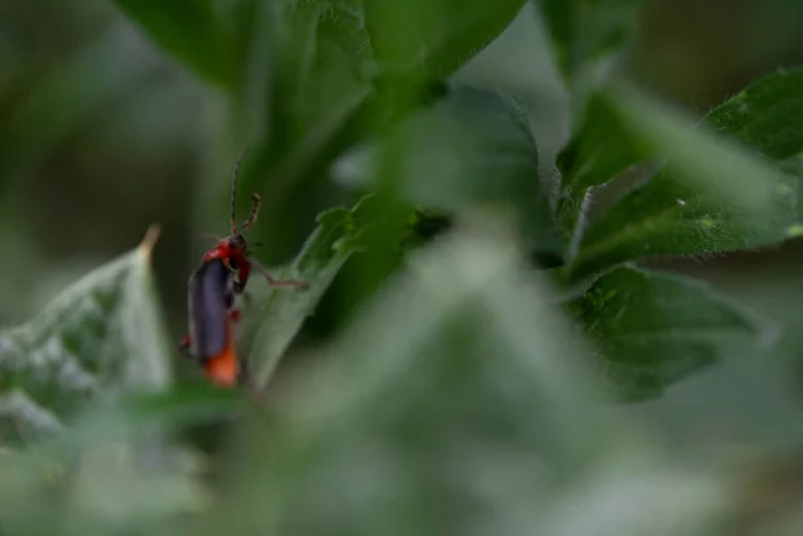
The depth of the insect body at <220, 299> is 0.142 m.
